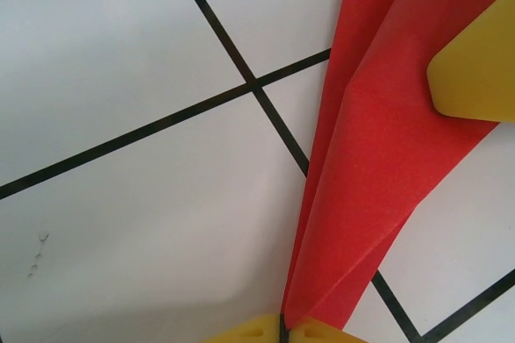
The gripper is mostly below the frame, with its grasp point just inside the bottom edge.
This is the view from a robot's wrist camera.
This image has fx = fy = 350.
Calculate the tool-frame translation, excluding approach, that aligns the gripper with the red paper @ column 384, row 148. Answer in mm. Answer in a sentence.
It's 28mm to the right and 43mm up in the gripper's frame.

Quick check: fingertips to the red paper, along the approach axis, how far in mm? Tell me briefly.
Something like 25mm.

